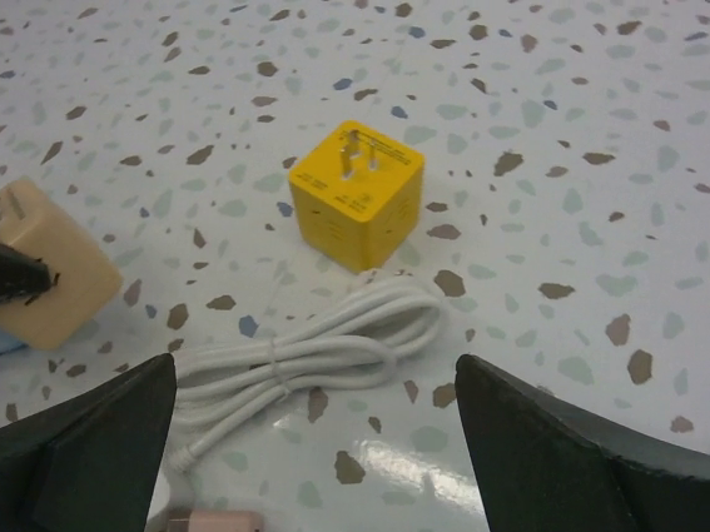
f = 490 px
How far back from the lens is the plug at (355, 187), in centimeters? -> Roughly 27.4 cm.
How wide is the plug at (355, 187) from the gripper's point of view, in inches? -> Roughly 3.2 in.
